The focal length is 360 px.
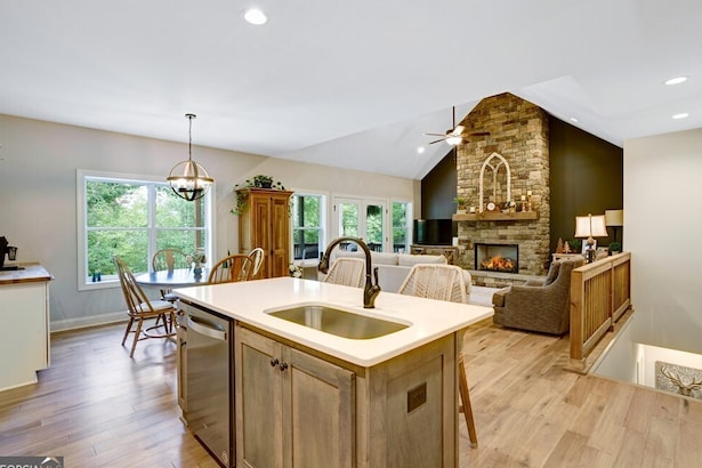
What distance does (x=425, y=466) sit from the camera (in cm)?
147

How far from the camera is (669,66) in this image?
107 inches

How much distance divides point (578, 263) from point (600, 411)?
6.84 feet

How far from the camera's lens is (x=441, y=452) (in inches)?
61.2

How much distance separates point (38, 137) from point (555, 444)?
595 cm

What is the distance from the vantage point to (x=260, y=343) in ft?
5.41

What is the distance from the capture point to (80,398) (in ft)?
9.17

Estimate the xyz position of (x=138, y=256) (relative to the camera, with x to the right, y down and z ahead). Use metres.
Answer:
(-3.03, 0.32, 5.22)

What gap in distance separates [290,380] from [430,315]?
704 millimetres

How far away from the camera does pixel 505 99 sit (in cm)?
785

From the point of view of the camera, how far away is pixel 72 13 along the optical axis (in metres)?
2.21

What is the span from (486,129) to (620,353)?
17.7 ft

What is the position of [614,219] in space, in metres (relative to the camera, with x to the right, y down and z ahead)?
(3.94, -0.21, 5.36)

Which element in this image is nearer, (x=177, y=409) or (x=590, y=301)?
(x=177, y=409)

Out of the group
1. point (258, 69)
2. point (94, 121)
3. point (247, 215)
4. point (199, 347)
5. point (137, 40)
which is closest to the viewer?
point (199, 347)

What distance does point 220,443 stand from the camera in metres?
1.95

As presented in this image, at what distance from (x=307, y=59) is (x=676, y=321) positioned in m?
5.57

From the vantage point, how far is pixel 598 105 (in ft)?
11.9

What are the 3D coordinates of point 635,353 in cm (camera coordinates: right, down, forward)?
(401, 168, 504)

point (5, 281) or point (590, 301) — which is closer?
point (5, 281)

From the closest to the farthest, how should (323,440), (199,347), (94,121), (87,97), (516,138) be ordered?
(323,440) < (199,347) < (87,97) < (94,121) < (516,138)

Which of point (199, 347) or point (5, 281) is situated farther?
point (5, 281)

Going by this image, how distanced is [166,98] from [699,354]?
706 centimetres
